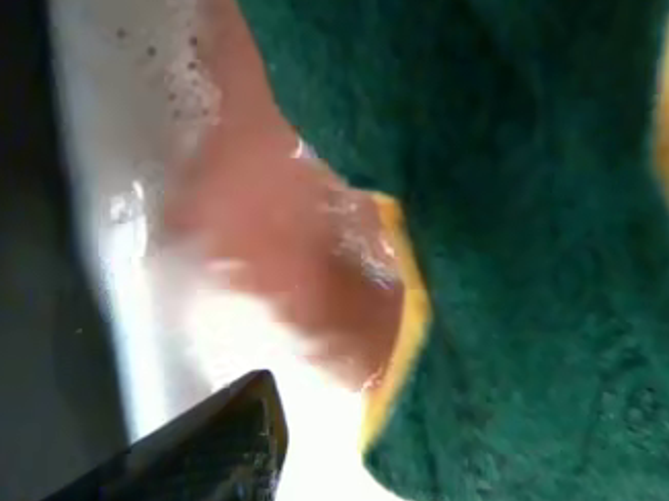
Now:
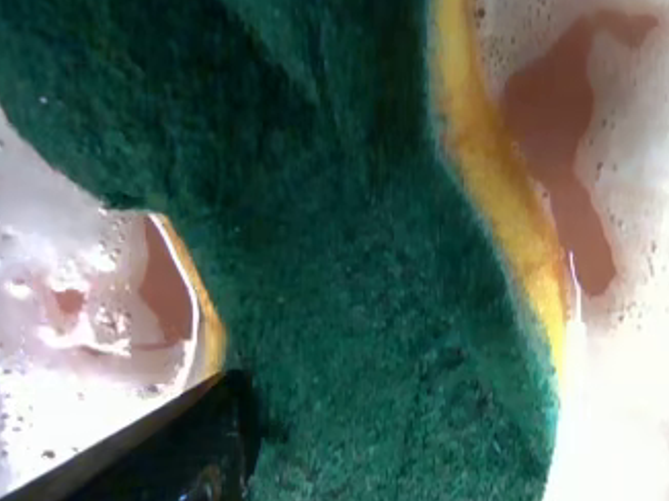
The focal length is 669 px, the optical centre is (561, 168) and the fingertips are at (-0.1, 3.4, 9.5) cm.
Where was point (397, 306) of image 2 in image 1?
[588, 304]
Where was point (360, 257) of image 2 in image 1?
[561, 254]
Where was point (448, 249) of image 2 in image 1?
[643, 257]
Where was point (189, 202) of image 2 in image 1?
[425, 185]
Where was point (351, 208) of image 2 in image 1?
[558, 204]
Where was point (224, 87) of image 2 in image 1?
[463, 77]
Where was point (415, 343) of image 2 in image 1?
[600, 342]
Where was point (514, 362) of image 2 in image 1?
out of view
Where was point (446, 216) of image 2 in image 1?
[646, 226]
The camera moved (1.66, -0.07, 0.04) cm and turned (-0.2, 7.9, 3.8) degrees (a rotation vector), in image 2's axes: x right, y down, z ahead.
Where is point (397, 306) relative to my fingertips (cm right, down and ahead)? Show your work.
In image 1: (588, 304)
Lens distortion: small
With the camera's turn undone = (588, 304) rotated by (0.2, -7.9, -3.8) degrees = (505, 303)
Disparity in x = 505 − 397 = 108 px
Pixels from centre = 505 − 561 = -56 px
Depth = (focal length × move right − pixels from centre × move ahead) / disparity = (669 × 1.66 − (-56) × 0.04) / 108 = (1110.54 − (-2.24)) / 108 = 1112.78 / 108 = 10.3 cm
Right of the camera = (x − centre x) × depth / focal length = (397 − 561) × 10.3 / 669 = -2.5 cm
Down from the camera = (y − centre y) × depth / focal length = (306 − 168) × 10.3 / 669 = 2.1 cm
Offset = (right, down, depth) − fingertips = (-2.5, 2.1, 10.3) − (-0.1, 3.4, 9.5) = (-2.4, -1.3, 0.8) cm
If I closed now, would that point be between the fingertips? maybe
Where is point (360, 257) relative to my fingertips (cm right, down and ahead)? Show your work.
In image 1: (561, 254)
Lens distortion: small
With the camera's turn undone = (561, 254) rotated by (0.2, -7.9, -3.8) degrees = (474, 255)
Disparity in x = 474 − 360 = 114 px
Pixels from centre = 474 − 561 = -87 px
Depth = (focal length × move right − pixels from centre × move ahead) / disparity = (669 × 1.66 − (-87) × 0.04) / 114 = (1110.54 − (-3.48)) / 114 = 1114.02 / 114 = 9.8 cm
Right of the camera = (x − centre x) × depth / focal length = (360 − 561) × 9.8 / 669 = -2.9 cm
Down from the camera = (y − centre y) × depth / focal length = (257 − 168) × 9.8 / 669 = 1.3 cm
Offset = (right, down, depth) − fingertips = (-2.9, 1.3, 9.8) − (-0.1, 3.4, 9.5) = (-2.8, -2.1, 0.3) cm
If I closed now, would that point be between the fingertips? maybe
